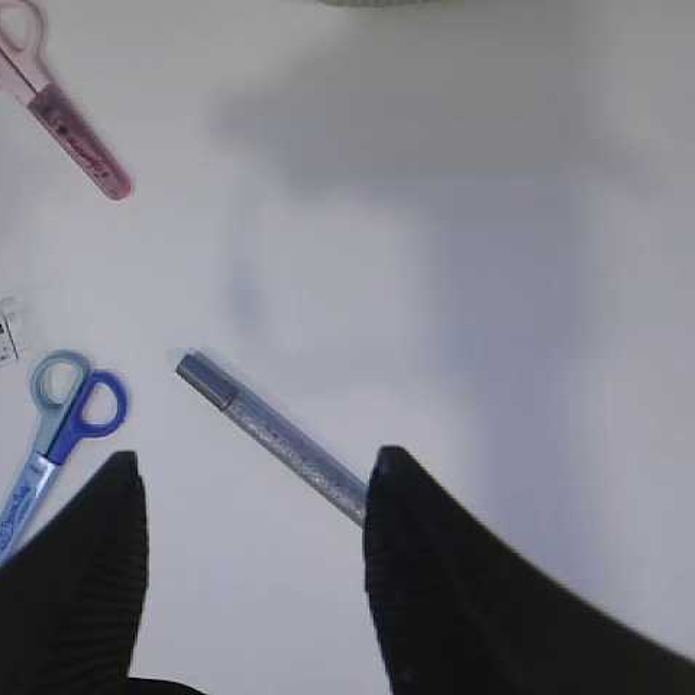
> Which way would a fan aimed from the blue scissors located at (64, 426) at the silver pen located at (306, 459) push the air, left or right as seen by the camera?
right
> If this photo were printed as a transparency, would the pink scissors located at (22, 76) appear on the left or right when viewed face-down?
right
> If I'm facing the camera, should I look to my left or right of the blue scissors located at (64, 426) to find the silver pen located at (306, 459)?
left
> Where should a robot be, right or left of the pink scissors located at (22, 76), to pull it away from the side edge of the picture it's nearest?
right
